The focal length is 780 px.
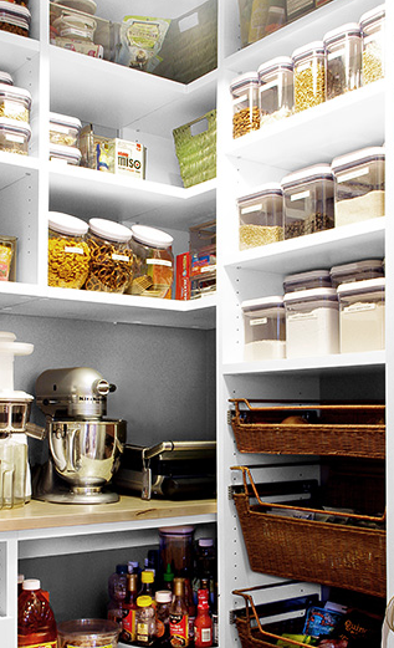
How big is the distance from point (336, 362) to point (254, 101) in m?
0.80

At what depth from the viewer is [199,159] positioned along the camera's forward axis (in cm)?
247

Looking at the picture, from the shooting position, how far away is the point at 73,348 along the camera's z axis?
2.57 m

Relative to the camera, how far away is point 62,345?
8.34ft

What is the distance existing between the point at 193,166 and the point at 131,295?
18.7 inches

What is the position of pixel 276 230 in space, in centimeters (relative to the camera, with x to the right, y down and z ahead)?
(22, -25, 217)

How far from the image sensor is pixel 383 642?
1.41 meters

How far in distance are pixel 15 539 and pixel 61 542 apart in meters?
0.30

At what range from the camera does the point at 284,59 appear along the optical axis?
83.2 inches

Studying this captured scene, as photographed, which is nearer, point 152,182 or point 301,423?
point 301,423

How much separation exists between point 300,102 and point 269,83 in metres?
0.15

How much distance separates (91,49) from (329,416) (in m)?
1.28

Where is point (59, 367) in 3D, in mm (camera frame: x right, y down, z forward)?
(-450, 142, 2525)

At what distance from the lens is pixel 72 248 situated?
2163mm

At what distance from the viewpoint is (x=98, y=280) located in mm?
2236

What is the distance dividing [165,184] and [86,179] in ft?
1.62

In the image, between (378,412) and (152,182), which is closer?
(378,412)

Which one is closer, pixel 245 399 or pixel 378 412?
pixel 378 412

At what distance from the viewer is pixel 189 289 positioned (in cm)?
246

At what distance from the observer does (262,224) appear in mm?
2190

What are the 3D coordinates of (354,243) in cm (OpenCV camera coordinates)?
(38, -19, 192)
